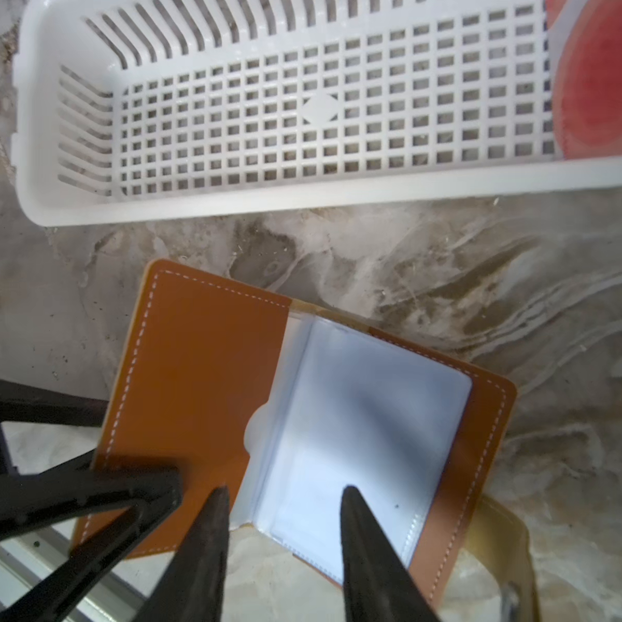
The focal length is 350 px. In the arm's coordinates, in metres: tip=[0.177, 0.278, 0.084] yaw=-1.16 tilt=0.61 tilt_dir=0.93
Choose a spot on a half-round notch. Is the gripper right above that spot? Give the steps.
Half-round notch: pixel (253, 432)
Spot straight below the gripper: (323, 443)
Offset right in the picture ≈ -0.027 m
Offset up in the picture ≈ 0.005 m
Picture right, in the arm's axes = (cos(yaw), sin(yaw)) = (cos(-1.16), sin(-1.16)) = (0.399, -0.917)
Picture up, in the arm's axes = (-sin(yaw), cos(yaw)) = (0.917, 0.399)
Move = offset right × picture right + offset up × picture up = -0.027 × (0.399, -0.917) + 0.005 × (0.917, 0.399) = (-0.006, 0.027) m
Target = tip + move = (0.177, 0.278) + (-0.006, 0.027) = (0.171, 0.305) m
Length of the move = √((-0.006)² + 0.027²) = 0.028 m
Lined up (within 0.02 m)? 0.028 ≥ 0.02, so no
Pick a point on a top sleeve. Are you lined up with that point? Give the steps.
Top sleeve: pixel (366, 421)
Spot straight below the gripper: (323, 443)
Offset right in the picture ≈ 0.017 m
Offset up in the picture ≈ 0.010 m
Picture right, in the arm's axes = (cos(yaw), sin(yaw)) = (cos(-1.16), sin(-1.16)) = (0.399, -0.917)
Picture up, in the arm's axes = (-sin(yaw), cos(yaw)) = (0.917, 0.399)
Move = offset right × picture right + offset up × picture up = 0.017 × (0.399, -0.917) + 0.010 × (0.917, 0.399) = (0.016, -0.012) m
Target = tip + move = (0.177, 0.278) + (0.016, -0.012) = (0.193, 0.266) m
Length of the move = √(0.016² + (-0.012)²) = 0.02000 m
Lined up (within 0.02 m)? 0.02000 ≥ 0.02, so no
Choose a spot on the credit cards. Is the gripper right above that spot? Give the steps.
Credit cards: pixel (197, 379)
Spot straight below the gripper: (323, 443)
Offset right in the picture ≈ -0.036 m
Offset up in the picture ≈ 0.029 m
Picture right, in the arm's axes = (cos(yaw), sin(yaw)) = (cos(-1.16), sin(-1.16)) = (0.399, -0.917)
Picture up, in the arm's axes = (-sin(yaw), cos(yaw)) = (0.917, 0.399)
Move = offset right × picture right + offset up × picture up = -0.036 × (0.399, -0.917) + 0.029 × (0.917, 0.399) = (0.012, 0.045) m
Target = tip + move = (0.177, 0.278) + (0.012, 0.045) = (0.189, 0.323) m
Length of the move = √(0.012² + 0.045²) = 0.047 m
Lined up (within 0.02 m)? 0.047 ≥ 0.02, so no
